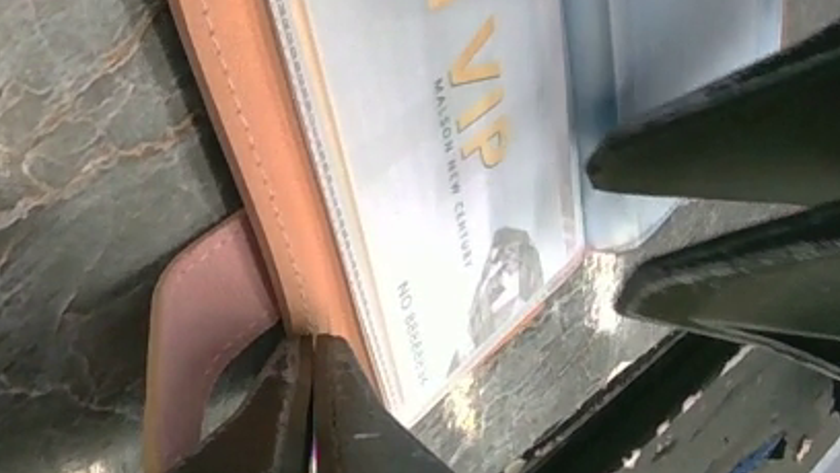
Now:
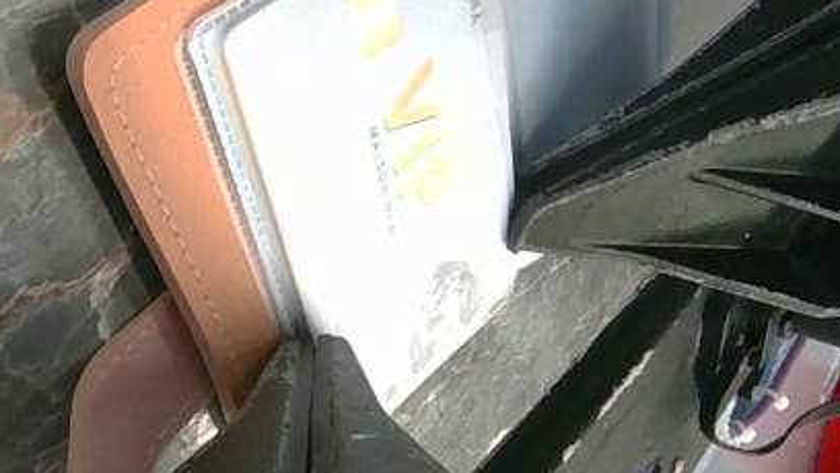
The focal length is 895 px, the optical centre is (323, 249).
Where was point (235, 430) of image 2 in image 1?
on the gripper
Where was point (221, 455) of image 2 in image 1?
on the gripper
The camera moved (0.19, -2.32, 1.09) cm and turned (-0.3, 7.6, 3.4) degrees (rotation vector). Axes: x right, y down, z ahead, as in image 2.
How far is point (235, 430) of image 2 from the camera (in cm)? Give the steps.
Same point in image 1: it moves with the camera, so can't triangulate
Depth by eye: about 10.3 cm
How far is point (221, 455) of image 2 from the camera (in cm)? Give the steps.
Same point in image 1: it moves with the camera, so can't triangulate
Depth by eye: about 9.5 cm
